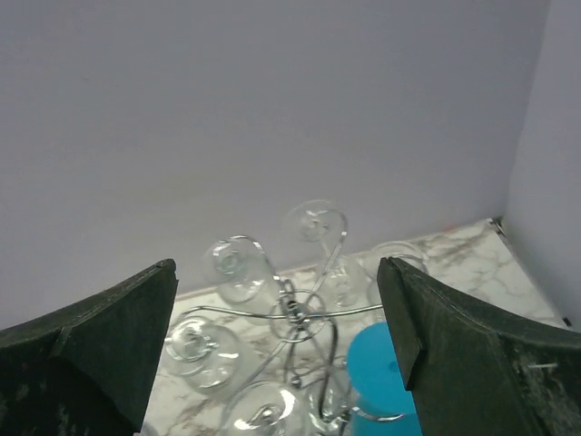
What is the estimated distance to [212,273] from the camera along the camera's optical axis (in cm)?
39.3

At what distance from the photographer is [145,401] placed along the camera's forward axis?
0.119m

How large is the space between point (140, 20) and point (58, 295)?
2.135ft

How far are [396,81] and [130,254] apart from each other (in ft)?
1.958

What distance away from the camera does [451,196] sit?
0.705 metres

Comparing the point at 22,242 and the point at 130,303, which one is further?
the point at 22,242

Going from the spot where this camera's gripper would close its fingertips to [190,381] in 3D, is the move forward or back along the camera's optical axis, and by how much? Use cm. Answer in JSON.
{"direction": "forward", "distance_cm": 19.2}

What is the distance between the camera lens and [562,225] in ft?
1.862

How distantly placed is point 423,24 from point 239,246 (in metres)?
0.380

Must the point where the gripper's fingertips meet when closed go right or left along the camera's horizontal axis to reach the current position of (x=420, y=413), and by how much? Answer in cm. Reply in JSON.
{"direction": "right", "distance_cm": 4.5}

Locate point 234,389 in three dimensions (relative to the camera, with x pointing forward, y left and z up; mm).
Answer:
(366, 61, -175)

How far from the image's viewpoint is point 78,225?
25.92 inches

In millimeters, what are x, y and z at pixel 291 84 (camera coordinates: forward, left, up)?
(513, 2, 197)

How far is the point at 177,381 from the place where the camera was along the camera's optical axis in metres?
0.679

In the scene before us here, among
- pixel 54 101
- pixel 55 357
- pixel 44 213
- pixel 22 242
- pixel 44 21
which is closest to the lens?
pixel 55 357

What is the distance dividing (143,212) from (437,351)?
0.641 m

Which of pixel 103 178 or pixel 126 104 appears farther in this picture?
pixel 103 178

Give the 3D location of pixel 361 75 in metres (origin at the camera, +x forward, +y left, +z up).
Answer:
(0.514, -0.099, 0.210)

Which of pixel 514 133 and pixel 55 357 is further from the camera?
pixel 514 133

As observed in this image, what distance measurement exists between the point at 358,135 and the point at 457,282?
34.0 centimetres

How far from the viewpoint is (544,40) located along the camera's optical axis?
1.643 feet

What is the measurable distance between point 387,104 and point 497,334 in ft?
1.746

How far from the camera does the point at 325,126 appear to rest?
567 mm

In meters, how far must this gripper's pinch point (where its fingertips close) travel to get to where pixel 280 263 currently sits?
0.652

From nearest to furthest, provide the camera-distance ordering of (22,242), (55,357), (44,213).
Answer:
1. (55,357)
2. (44,213)
3. (22,242)

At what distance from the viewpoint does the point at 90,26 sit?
1.424ft

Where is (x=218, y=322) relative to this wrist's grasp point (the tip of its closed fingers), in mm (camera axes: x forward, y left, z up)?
(191, 66, -78)
